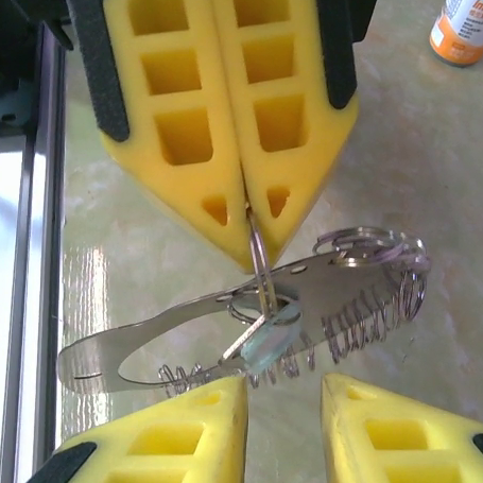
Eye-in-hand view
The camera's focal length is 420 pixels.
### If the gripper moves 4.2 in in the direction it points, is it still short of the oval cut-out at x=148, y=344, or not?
yes

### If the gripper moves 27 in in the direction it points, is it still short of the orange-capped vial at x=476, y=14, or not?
no

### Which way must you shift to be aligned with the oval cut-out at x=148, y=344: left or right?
left

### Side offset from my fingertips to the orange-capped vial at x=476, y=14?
16 cm to the right

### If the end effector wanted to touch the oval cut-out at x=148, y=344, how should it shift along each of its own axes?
9 cm to the left, then 11 cm down, then 14 cm forward

